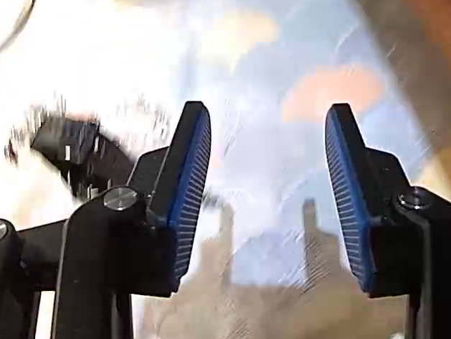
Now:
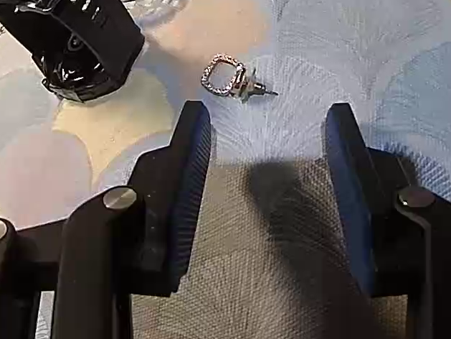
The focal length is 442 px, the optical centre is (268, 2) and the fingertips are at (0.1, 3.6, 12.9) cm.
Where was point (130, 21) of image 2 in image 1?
[127, 158]
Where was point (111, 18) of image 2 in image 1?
[117, 159]
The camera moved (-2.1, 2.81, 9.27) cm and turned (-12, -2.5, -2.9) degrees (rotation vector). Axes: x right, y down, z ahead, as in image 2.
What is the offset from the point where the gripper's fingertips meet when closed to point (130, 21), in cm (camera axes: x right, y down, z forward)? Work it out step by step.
In image 1: (127, 158)
Lens distortion: too large to triangulate
Depth ≈ 16.4 cm
Right of the camera ≈ -5.3 cm
Down from the camera ≈ 0.7 cm
From the fingertips = (right, down, depth) - fingertips = (-5.3, 0.7, 16.4) - (0.1, 3.6, 12.9) = (-5.4, -2.9, 3.5) cm
Between the fingers? no
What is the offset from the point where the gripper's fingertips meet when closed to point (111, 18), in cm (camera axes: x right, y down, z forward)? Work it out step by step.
In image 1: (117, 159)
Lens distortion: too large to triangulate
Depth ≈ 15.3 cm
Right of the camera ≈ -5.7 cm
Down from the camera ≈ 0.6 cm
From the fingertips = (right, down, depth) - fingertips = (-5.7, 0.6, 15.3) - (0.1, 3.6, 12.9) = (-5.8, -3.0, 2.4) cm
Between the fingers? no
